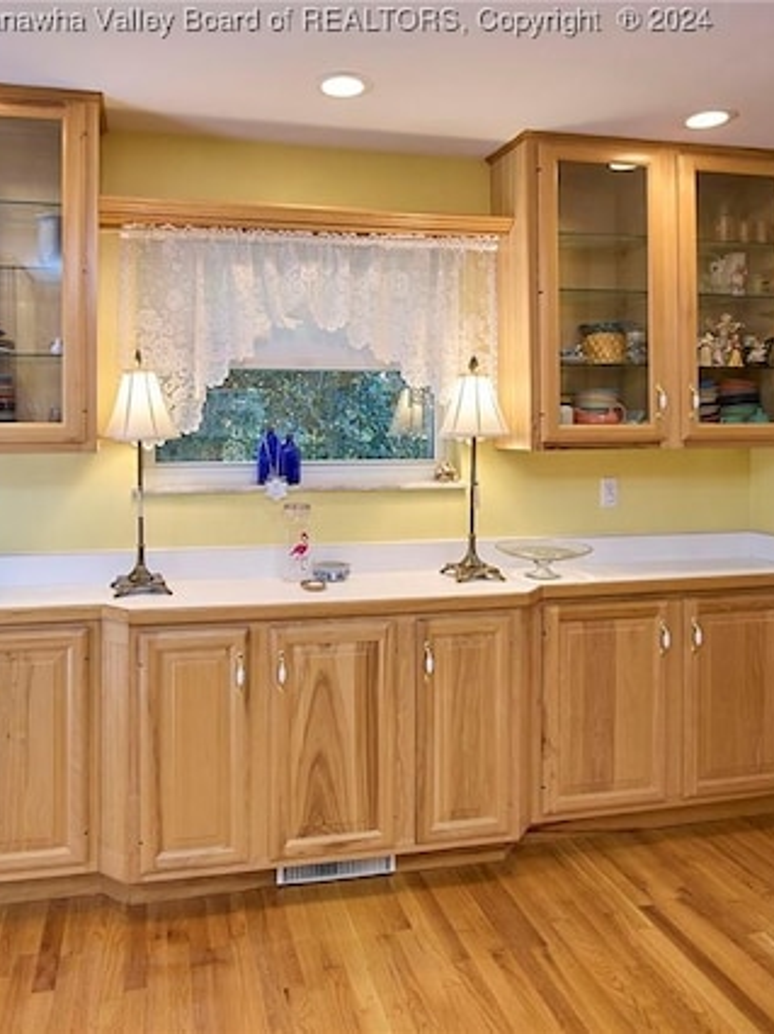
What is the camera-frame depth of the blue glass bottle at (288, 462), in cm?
307.2
